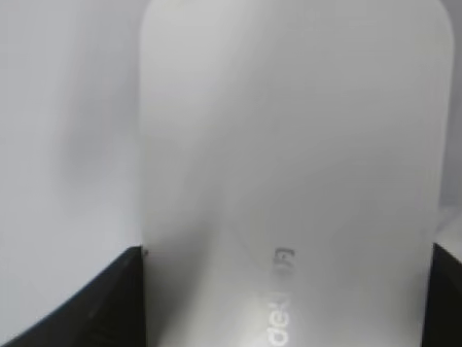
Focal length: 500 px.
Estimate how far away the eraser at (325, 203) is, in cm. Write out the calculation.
Actual size ≈ 6.2 cm
Opposite edges: (142, 199), (437, 207)
Size in pixels = √((437 − 142)² + (207 − 199)²) = 295 px
Distance = focal length × actual size ÷ size in pixels = 500 × 6.2 ÷ 295 = 10.5 cm
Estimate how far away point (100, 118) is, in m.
0.130
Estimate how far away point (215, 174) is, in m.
0.105
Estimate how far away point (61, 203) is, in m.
0.137
